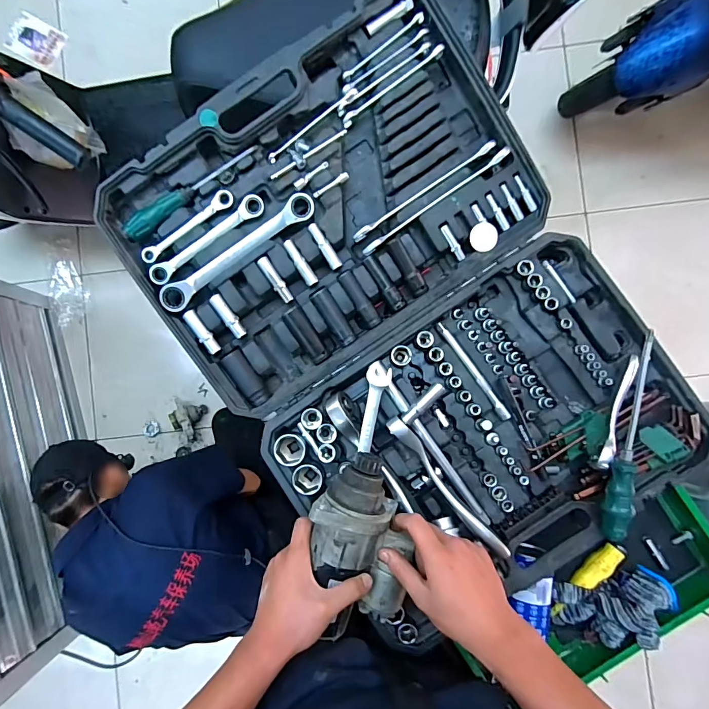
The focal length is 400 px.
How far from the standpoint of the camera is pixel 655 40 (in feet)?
3.728

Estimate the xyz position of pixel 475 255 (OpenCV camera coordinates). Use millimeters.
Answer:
(153, -123, 546)

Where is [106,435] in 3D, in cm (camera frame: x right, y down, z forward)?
(-89.1, 29.4, 135.7)

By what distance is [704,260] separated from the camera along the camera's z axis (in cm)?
139.2

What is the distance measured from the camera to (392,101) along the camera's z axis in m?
0.537

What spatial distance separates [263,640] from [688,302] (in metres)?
1.638

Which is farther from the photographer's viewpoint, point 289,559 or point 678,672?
point 678,672

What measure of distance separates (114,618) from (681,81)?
1.902 metres

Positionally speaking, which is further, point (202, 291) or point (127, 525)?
point (127, 525)

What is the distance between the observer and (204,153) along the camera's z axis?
0.523 metres

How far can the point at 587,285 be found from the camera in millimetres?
546

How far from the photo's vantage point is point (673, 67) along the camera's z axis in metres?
1.104

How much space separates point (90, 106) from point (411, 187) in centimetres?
107.9

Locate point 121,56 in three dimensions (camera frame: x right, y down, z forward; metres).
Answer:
(-0.892, -1.120, 1.567)

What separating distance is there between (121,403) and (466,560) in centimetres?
139.4

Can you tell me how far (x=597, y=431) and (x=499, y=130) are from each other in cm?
39.4

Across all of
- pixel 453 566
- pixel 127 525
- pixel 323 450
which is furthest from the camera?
pixel 127 525

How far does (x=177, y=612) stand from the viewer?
30.53 inches

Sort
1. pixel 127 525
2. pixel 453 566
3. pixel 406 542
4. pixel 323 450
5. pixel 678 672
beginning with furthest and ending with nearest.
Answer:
pixel 678 672 > pixel 127 525 > pixel 323 450 > pixel 406 542 > pixel 453 566

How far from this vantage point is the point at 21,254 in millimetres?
1447

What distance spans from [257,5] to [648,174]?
1.401m

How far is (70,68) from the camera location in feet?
4.902
